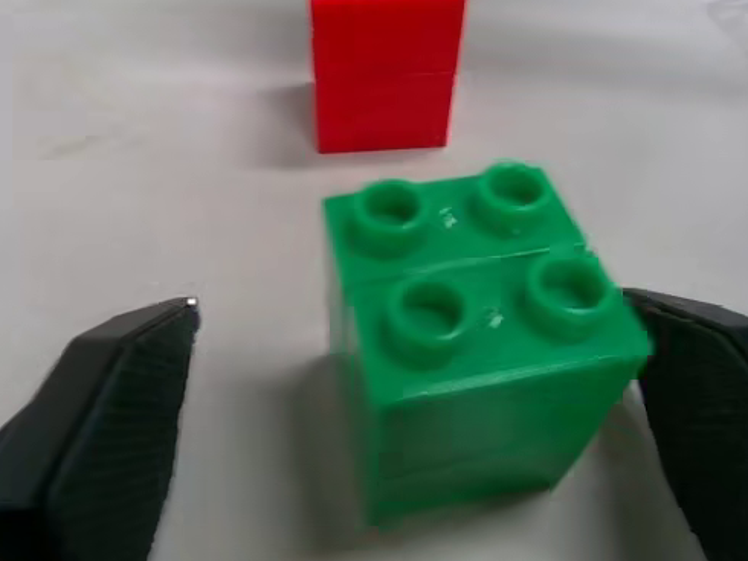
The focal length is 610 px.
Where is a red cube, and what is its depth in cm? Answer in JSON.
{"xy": [386, 48], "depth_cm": 12.4}
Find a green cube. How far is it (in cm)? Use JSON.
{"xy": [477, 328], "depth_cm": 7.1}
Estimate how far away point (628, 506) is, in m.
0.09
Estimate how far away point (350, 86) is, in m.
0.13
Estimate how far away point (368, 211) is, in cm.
8.2
